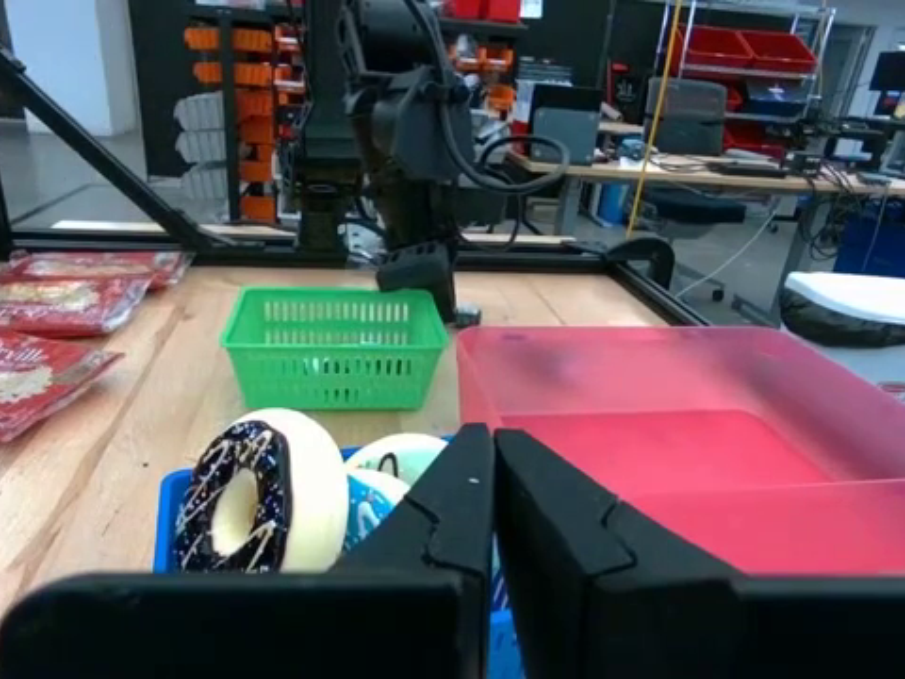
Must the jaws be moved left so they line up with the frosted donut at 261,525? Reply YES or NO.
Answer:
YES.
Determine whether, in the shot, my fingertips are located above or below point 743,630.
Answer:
Above.
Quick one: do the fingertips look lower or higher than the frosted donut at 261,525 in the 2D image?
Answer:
Higher.
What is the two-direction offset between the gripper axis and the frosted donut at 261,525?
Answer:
Left by 7.0 cm; down by 8.0 cm.
